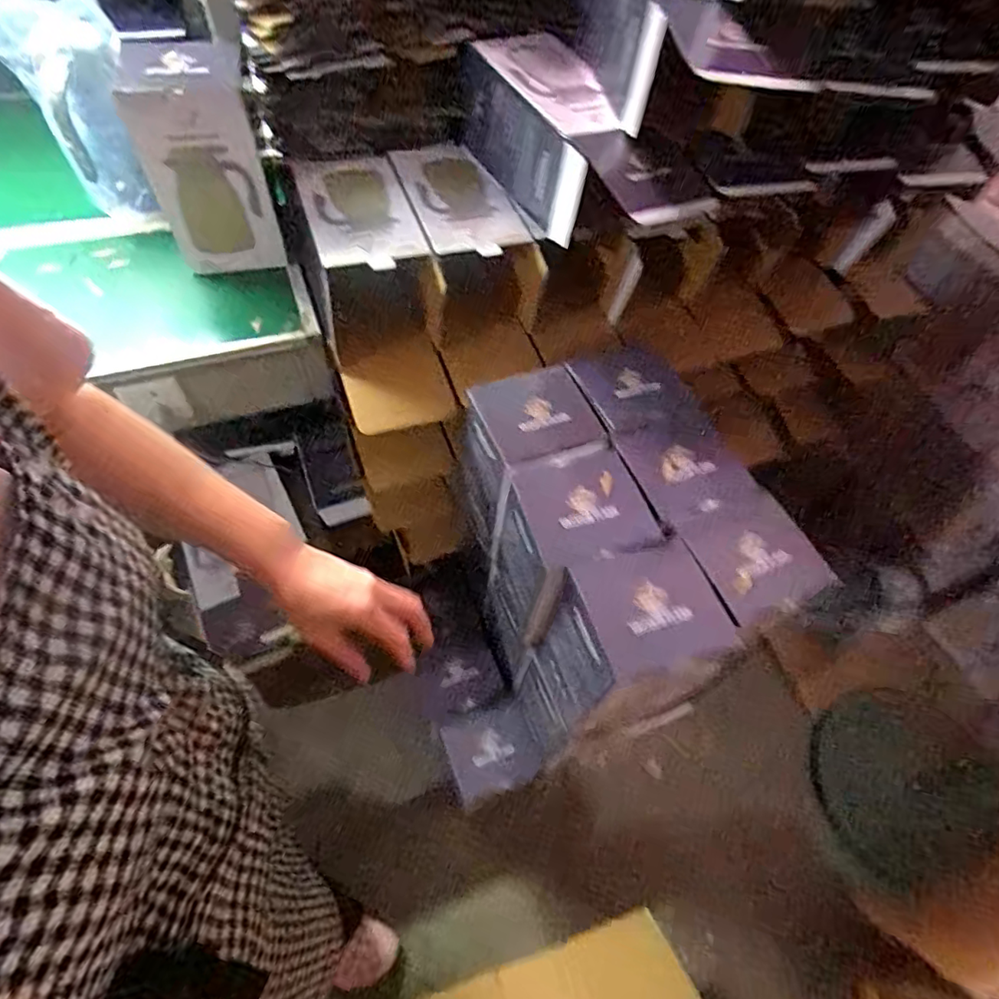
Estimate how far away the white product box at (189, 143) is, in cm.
85.4
